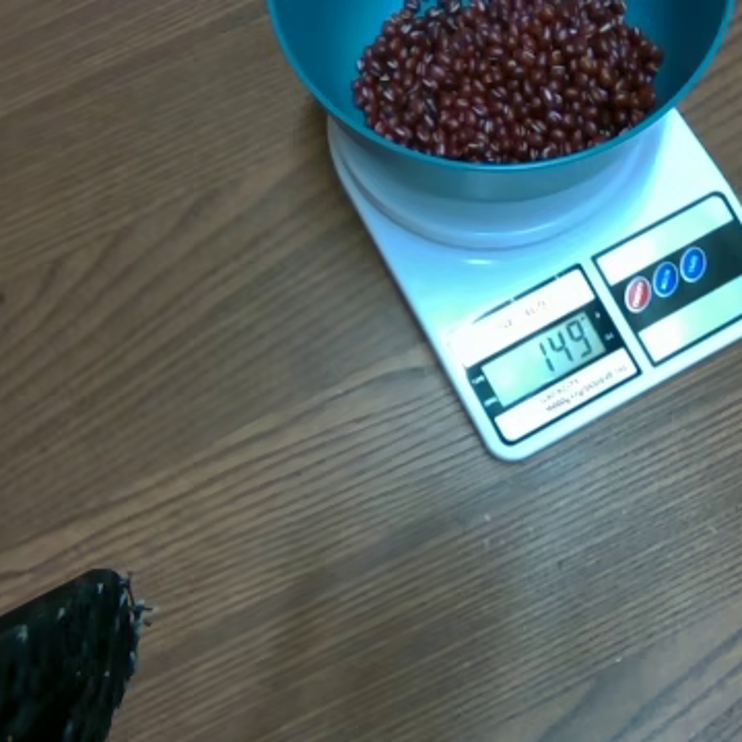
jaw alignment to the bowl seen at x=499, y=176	Right: 1 centimetre; up: 3 centimetres
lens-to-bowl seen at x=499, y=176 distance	22 centimetres
